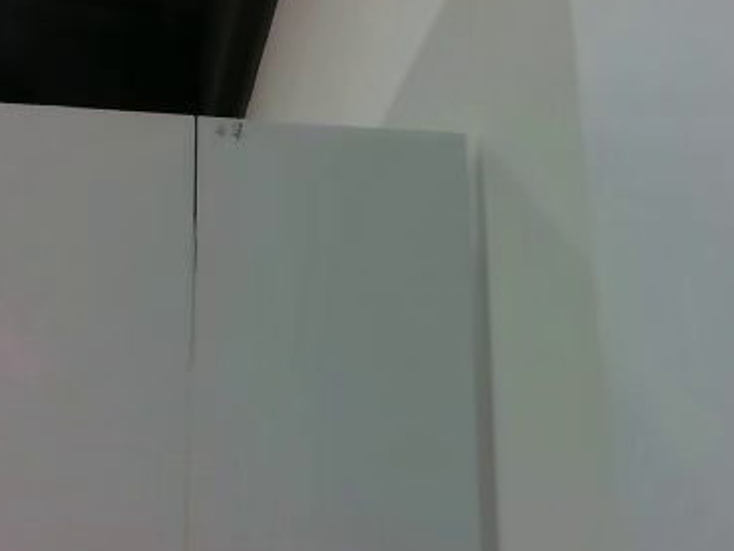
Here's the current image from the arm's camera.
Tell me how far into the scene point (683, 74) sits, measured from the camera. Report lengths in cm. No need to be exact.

102

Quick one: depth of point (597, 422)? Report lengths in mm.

1222

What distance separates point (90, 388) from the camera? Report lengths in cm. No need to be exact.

152

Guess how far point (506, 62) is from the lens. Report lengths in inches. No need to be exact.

61

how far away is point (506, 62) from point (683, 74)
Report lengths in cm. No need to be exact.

53

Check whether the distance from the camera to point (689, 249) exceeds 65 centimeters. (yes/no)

yes

